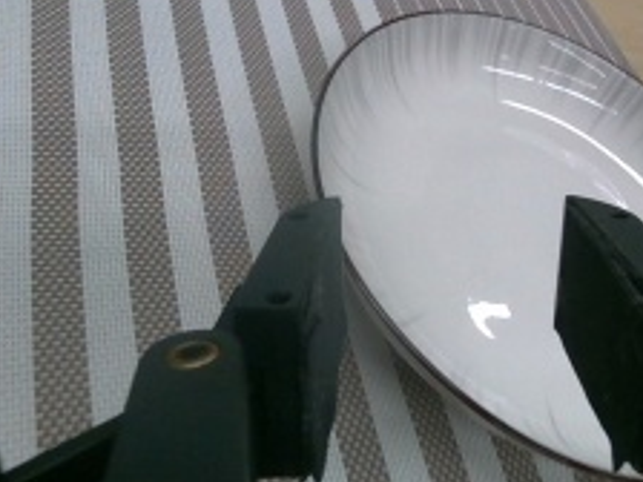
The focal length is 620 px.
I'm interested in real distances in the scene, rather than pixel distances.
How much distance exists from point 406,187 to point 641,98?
119 millimetres

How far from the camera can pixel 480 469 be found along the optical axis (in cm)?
17.2

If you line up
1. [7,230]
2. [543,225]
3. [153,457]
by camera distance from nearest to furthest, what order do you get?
[153,457]
[7,230]
[543,225]

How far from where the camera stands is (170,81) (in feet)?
0.708

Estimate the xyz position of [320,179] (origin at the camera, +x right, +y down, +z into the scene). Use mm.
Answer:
(0, -17, 169)

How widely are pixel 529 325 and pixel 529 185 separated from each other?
64 mm

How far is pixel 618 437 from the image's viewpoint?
77 millimetres

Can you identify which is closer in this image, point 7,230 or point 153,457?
point 153,457

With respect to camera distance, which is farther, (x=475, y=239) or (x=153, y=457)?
(x=475, y=239)

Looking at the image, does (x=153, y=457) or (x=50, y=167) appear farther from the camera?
(x=50, y=167)

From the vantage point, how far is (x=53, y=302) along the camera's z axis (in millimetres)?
164

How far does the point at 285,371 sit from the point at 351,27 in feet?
0.717

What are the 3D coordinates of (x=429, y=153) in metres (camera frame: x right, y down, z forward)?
(0.041, -0.033, 0.231)

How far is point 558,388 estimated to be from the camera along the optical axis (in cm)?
18.8

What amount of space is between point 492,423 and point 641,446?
0.222 ft

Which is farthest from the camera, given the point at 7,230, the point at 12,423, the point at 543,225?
the point at 543,225

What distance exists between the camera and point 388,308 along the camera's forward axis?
183 mm

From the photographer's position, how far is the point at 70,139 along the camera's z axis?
0.630 feet

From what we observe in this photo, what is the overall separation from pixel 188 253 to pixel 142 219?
17mm

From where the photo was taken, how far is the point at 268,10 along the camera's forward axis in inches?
9.93

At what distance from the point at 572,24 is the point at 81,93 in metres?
0.258

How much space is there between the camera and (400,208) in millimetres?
213

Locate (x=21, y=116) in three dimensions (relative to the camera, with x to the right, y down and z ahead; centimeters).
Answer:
(-8.8, -3.7, 19.2)
